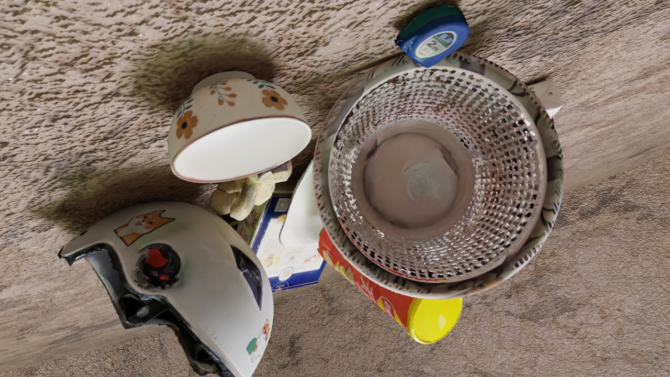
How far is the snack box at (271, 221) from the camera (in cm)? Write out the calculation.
Opposite edges: (278, 183), (315, 284)
True span parallel to the image plane ~ 16.1 cm
Apparent span = sqrt((315 - 278)**2 + (284 - 183)**2) = 108 px
Focal length ~ 480 px
Distance = focal length * true span / apparent span = 480 * 16.1 / 108 = 71.6 cm
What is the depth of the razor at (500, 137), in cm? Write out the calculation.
Opposite edges: (457, 136), (556, 133)
True span parallel to the image plane ~ 16.1 cm
Apparent span = sqrt((556 - 457)**2 + (136 - 133)**2) = 99 px
Distance = focal length * true span / apparent span = 480 * 16.1 / 99 = 78.1 cm
